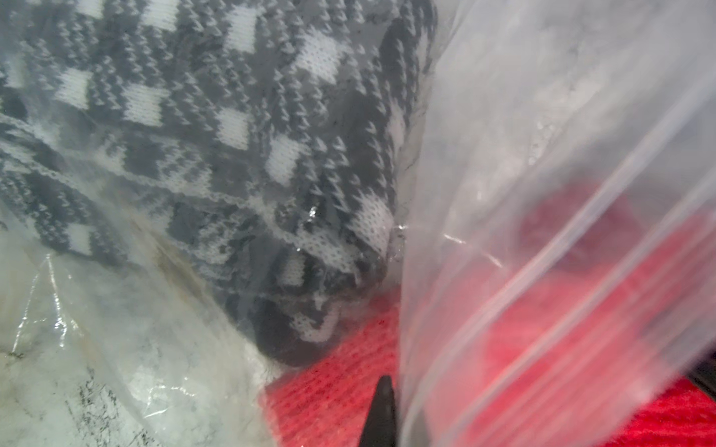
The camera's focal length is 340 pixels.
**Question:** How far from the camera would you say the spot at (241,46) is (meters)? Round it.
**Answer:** 0.13

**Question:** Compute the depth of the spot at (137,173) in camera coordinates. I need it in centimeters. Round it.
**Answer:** 15

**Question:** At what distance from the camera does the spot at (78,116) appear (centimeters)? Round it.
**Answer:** 15

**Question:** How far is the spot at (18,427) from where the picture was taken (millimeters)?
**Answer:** 272

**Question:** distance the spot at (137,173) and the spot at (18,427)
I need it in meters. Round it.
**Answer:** 0.25

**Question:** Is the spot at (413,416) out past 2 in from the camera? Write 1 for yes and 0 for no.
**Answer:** 1

